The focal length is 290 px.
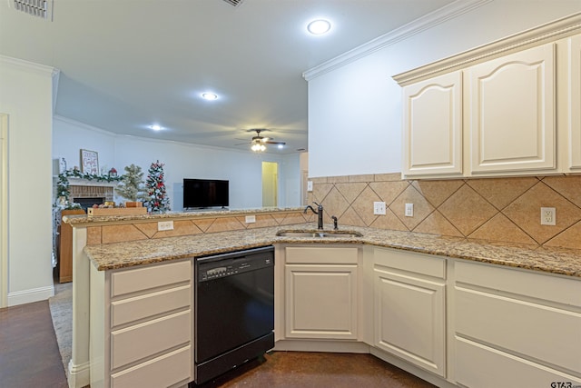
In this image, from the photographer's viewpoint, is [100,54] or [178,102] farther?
[178,102]

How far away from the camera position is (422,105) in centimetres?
204

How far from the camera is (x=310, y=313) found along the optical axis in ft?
7.01

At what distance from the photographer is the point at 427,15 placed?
223 cm

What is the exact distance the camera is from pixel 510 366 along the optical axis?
56.9 inches

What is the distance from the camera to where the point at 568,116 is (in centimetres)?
149

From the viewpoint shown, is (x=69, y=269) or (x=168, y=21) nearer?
(x=168, y=21)

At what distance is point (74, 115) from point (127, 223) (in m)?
3.97

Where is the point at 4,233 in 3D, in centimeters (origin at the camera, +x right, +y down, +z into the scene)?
(-294, 40, 296)

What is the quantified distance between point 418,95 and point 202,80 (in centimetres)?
248

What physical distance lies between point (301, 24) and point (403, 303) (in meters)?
2.19

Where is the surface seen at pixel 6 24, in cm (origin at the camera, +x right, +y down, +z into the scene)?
(-228, -136, 231)

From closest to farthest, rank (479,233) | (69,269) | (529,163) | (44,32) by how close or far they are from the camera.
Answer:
(529,163) → (479,233) → (44,32) → (69,269)

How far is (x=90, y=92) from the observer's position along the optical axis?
3.76 meters

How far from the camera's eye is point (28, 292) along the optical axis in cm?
312

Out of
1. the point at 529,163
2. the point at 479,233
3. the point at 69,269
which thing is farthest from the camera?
the point at 69,269

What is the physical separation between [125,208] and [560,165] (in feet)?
9.01

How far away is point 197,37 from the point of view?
2.49 m

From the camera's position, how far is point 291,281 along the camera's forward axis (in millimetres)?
2141

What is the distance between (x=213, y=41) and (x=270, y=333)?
97.0 inches

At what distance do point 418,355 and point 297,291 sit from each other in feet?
2.87

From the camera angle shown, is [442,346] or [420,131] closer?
[442,346]

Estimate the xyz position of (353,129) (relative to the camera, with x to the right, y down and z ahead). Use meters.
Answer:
(0.62, -0.64, 2.84)
